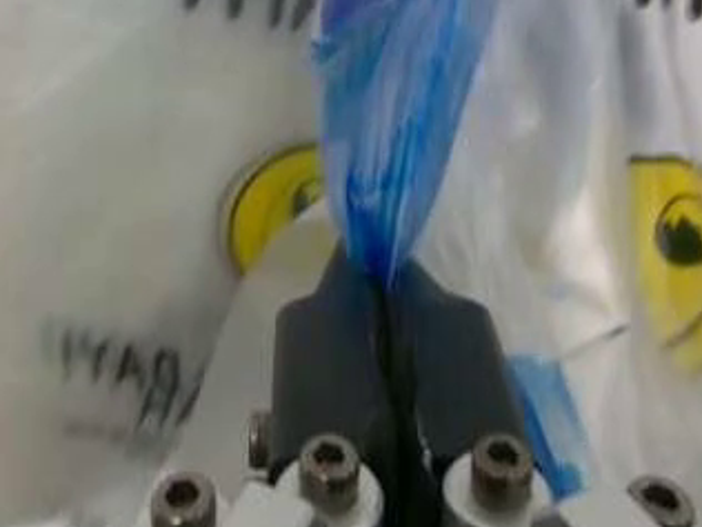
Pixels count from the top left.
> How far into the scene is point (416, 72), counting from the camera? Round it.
~12 centimetres.
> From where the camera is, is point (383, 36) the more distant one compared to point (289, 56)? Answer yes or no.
No.
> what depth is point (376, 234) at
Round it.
~13 centimetres.
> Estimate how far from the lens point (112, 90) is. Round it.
~25 centimetres.
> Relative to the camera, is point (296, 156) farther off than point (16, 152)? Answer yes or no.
Yes.
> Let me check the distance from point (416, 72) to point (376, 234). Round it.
~2 centimetres.
